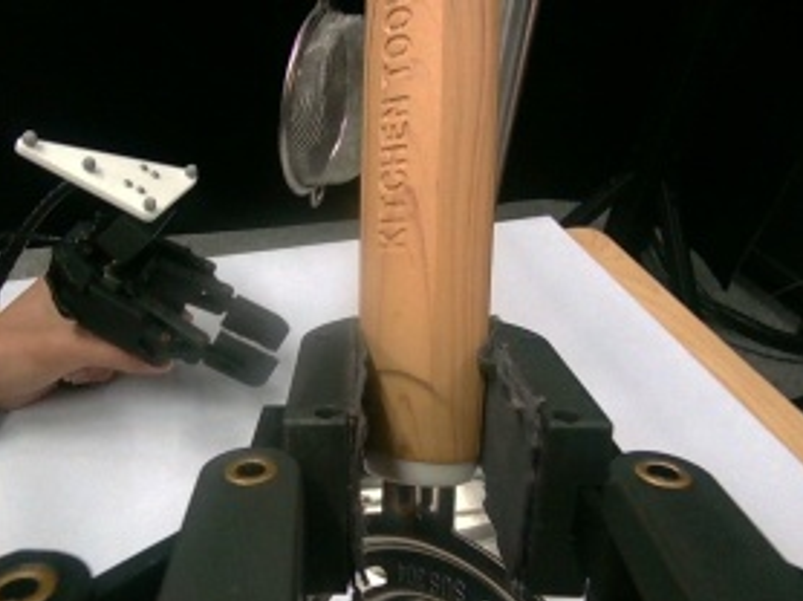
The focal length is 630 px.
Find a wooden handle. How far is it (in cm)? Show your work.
Pixel: (431, 36)
Opposite edges: (363, 238), (490, 241)
Size in pixels = sqrt((490 - 363)^2 + (241 - 238)^2) = 127 px
Real size ≈ 2.0 cm
Depth = focal length * real size / size in pixels = 630 * 2.0 / 127 = 9.9 cm
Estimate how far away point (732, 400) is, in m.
0.444
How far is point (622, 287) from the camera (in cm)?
53.6
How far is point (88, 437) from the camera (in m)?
0.390
